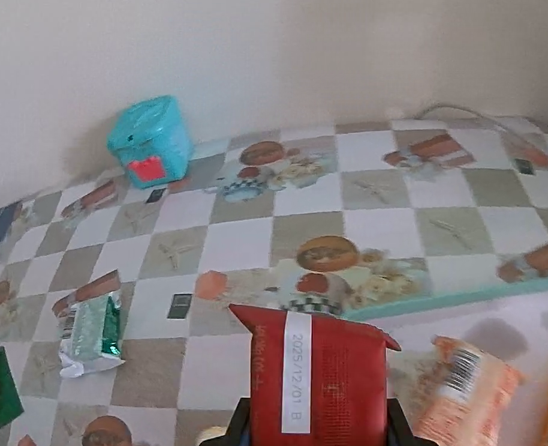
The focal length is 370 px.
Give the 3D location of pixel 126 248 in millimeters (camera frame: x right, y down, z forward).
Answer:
(-161, 21, 381)

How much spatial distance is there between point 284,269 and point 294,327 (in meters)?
0.21

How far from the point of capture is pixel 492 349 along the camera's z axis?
223 mm

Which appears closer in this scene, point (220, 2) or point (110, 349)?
point (110, 349)

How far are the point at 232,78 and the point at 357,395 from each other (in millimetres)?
409

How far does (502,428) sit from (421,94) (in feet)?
1.26

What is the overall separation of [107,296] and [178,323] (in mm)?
74

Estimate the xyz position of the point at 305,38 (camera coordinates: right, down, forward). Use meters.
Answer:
(0.029, -0.214, 0.387)

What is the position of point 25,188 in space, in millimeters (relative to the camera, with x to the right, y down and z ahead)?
(-429, -87, 537)

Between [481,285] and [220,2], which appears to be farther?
[220,2]

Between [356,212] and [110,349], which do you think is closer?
[110,349]

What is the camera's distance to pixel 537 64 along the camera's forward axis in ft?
1.17

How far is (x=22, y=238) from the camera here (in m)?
0.47

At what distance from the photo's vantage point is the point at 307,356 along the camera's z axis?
0.10 m

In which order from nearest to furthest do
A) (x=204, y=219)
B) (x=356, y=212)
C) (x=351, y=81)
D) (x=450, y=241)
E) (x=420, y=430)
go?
(x=420, y=430) < (x=450, y=241) < (x=356, y=212) < (x=204, y=219) < (x=351, y=81)

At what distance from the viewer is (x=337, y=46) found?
0.39m

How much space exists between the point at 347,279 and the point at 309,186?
4.90 inches

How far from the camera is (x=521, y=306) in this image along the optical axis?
9.40 inches

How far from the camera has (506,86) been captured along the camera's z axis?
0.39m

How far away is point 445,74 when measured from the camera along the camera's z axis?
397 mm

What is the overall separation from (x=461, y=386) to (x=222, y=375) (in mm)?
172

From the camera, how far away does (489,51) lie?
14.29 inches

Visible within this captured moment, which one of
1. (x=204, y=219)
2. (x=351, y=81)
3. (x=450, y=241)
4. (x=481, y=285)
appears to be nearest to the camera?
(x=481, y=285)
